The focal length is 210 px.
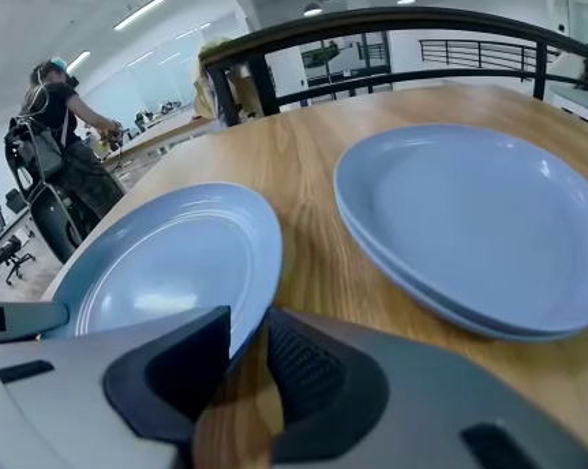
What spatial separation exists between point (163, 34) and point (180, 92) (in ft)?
4.619

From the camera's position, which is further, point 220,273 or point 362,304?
point 220,273

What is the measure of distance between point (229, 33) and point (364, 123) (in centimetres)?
506.2

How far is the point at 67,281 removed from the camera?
14.2 cm

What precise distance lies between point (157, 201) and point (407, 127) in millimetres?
326

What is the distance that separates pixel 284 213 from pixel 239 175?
13.2 cm

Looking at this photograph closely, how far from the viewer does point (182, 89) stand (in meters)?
3.514

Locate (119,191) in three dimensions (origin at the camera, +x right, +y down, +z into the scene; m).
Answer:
(-0.990, -0.227, 0.892)

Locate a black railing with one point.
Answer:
(407,23)

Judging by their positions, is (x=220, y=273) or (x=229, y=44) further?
(x=229, y=44)

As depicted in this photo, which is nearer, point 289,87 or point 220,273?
point 220,273

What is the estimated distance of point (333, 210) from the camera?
20.5 centimetres

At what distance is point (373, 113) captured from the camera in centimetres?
38.7

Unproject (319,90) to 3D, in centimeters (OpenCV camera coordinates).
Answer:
(10.9, -49.6, 62.5)

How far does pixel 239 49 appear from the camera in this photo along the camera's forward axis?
1.556 ft

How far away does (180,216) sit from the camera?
0.219m

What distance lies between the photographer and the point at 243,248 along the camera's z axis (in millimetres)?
163

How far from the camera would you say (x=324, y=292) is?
147 millimetres
